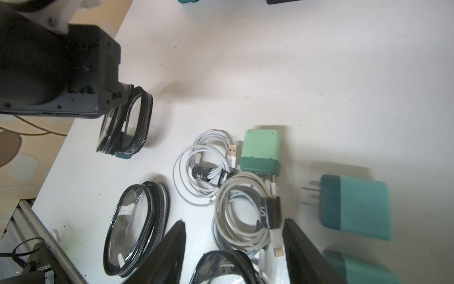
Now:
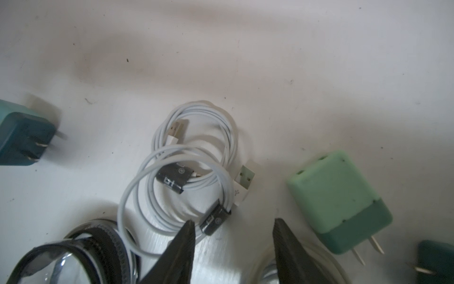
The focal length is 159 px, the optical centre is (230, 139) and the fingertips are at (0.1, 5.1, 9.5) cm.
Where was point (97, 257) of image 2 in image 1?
[151, 194]
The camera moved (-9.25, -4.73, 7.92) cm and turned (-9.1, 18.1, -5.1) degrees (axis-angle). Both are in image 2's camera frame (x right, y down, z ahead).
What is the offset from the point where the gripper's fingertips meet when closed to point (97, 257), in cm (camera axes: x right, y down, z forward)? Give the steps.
In image 1: (151, 194)
Lens distortion: small
Corrected for the turn = (151, 194) rotated by (9.1, -18.1, 5.1) degrees = (75, 166)
Shift in y = 166 - 257 = -91 px
Pixels from centre = 166 - 139 = 27 px
Depth = (focal length × move down - pixels from centre × move ahead) / shift = (159 × (-4.73) - 27 × 7.92) / (-91) = (-752.07 - 213.84) / (-91) = -965.91 / (-91) = 10.6 cm
Right of the camera ≈ -8.9 cm
Down from the camera ≈ 7.4 cm
Offset = (right, down, depth) - fingertips = (-8.9, 7.4, 10.6) - (0.1, 5.1, 9.5) = (-9.0, 2.3, 1.1) cm
Between the fingers? no
